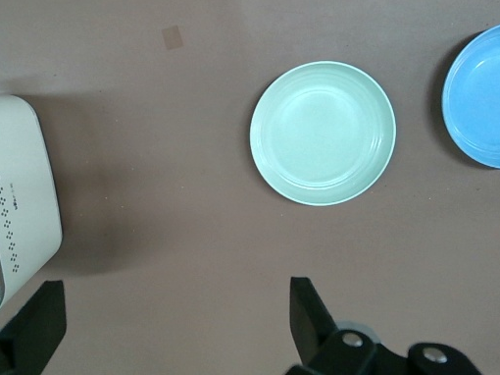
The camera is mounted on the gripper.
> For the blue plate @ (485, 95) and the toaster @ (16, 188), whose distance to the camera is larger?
The blue plate.
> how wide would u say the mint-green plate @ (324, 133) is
8 in.
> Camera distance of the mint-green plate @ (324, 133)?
21 in.
